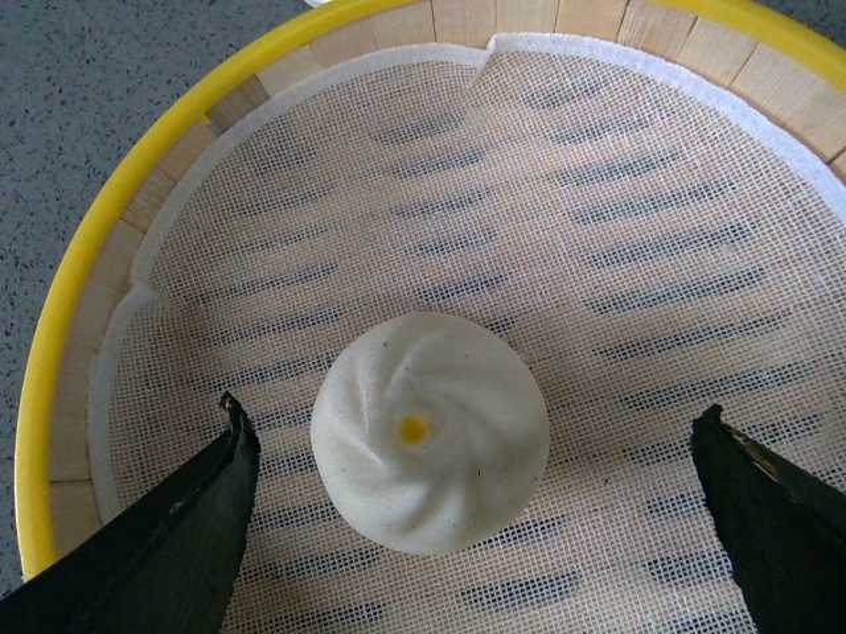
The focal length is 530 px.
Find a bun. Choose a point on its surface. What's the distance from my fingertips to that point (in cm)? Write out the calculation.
Where the fingertips would meet: pixel (468, 436), depth ≈ 10.2 cm
Bun: pixel (431, 451), depth ≈ 10.9 cm
Ahead = object depth − fingertip depth = 10.9 − 10.2 = 0.7 cm
Right of the fingertips ≈ -0.7 cm
Down from the fingertips ≈ 0.5 cm
Total distance = √(ahead² + right² + down²) = √(0.7² + (-0.7)² + 0.5²) = 1.1 cm
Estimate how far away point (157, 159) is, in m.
0.142
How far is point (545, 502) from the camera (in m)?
0.139
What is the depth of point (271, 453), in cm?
15.0
